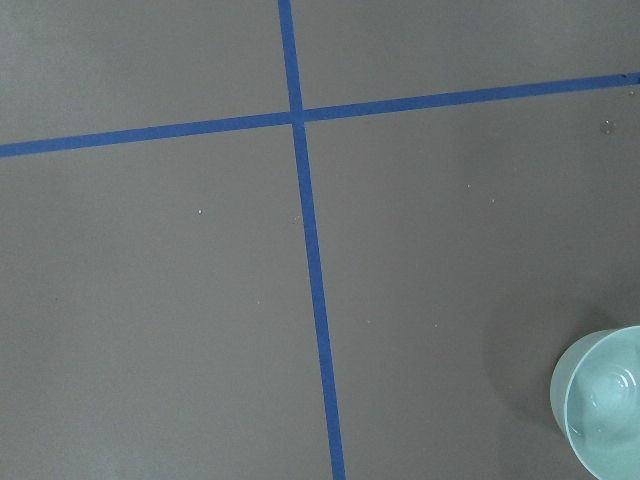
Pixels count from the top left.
Prompt: How far away from the viewer does pixel x=471, y=431 sit? Roughly is fine.
Response: 38 centimetres

Prompt: Please tell me the depth of pixel x=19, y=224 as seen from the camera. Roughly is fine.
Response: 37 centimetres

Prompt: Let me know the depth of pixel x=604, y=229. Roughly is fine.
Response: 38 centimetres

Prompt: What's the distance from my viewpoint to pixel x=500, y=434? Roughly is fine.
Response: 38 centimetres

